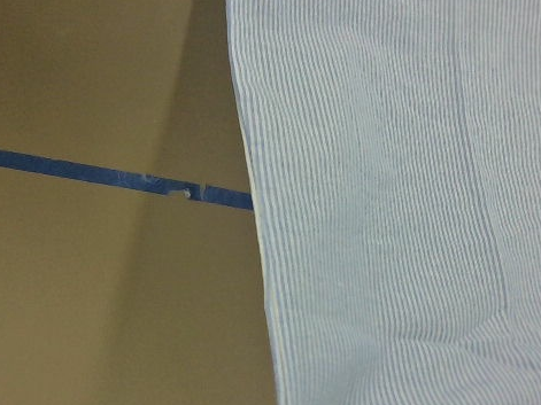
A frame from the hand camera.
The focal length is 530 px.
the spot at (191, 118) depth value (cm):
30.8
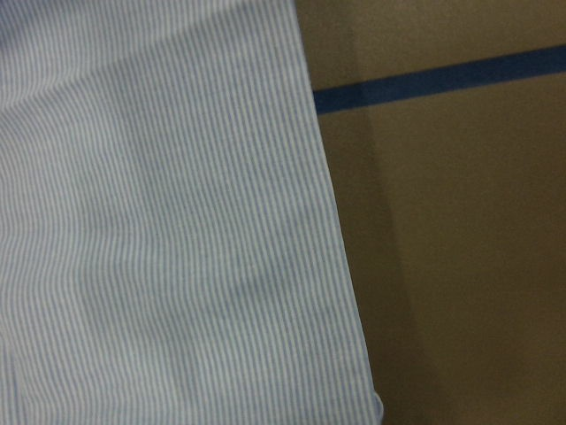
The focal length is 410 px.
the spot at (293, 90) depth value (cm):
16.6
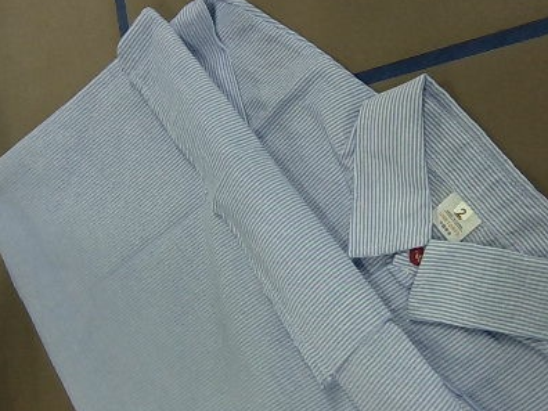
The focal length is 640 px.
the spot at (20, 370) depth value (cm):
57.9
